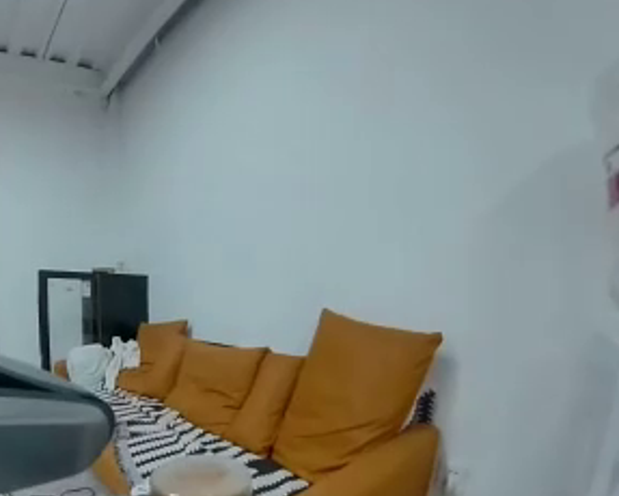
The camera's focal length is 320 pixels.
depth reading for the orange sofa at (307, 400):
0.97 metres.
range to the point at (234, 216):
1.59 metres.
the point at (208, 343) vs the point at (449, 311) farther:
The point at (208, 343).
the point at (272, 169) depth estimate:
1.47 metres.
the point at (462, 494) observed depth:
0.82 metres.
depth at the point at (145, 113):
2.32 metres.
